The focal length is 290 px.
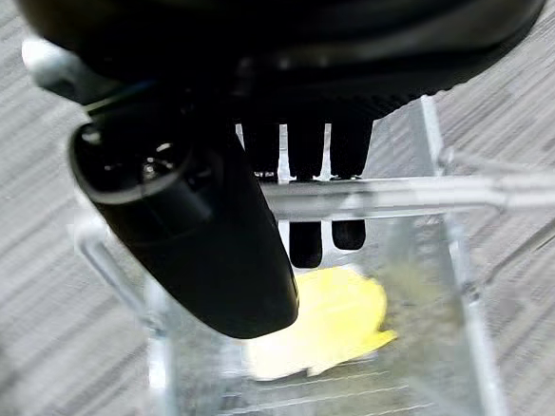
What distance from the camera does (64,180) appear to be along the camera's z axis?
0.772 meters

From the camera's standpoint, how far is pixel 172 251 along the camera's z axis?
0.068 m

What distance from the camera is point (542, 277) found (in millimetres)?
554

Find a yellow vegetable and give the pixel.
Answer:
[329, 318]

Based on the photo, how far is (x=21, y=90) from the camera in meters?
0.931

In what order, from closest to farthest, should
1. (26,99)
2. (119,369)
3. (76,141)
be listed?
1. (76,141)
2. (119,369)
3. (26,99)

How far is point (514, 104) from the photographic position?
0.716 metres

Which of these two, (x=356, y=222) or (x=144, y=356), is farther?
(x=144, y=356)

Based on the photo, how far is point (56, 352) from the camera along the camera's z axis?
0.602 meters

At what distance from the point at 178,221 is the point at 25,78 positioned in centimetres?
125.8

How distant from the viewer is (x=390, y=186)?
0.107 metres

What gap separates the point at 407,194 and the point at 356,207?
20 millimetres

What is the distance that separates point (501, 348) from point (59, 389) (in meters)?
0.868

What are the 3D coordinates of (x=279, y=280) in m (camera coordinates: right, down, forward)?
(0.001, 0.023, 0.089)

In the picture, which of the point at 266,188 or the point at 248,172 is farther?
the point at 266,188

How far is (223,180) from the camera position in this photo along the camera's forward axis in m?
0.066

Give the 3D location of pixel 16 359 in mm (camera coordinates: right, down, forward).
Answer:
(-552, 321, 605)

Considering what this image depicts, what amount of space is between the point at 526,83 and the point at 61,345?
4.177 feet
